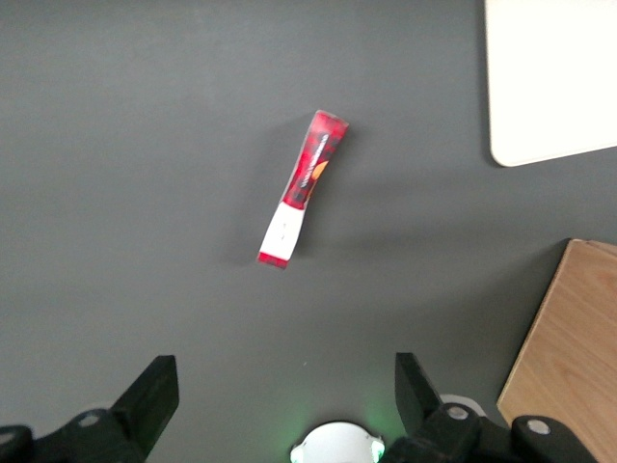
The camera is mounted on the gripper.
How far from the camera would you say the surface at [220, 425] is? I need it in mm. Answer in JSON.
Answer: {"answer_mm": 667}
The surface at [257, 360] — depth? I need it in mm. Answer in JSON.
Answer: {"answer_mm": 619}
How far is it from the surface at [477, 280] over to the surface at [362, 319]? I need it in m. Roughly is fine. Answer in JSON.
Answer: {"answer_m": 0.19}
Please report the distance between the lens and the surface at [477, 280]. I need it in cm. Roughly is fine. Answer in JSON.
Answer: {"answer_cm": 57}
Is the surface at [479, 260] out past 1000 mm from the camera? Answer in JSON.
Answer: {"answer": false}
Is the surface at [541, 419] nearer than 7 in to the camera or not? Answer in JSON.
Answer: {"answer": true}
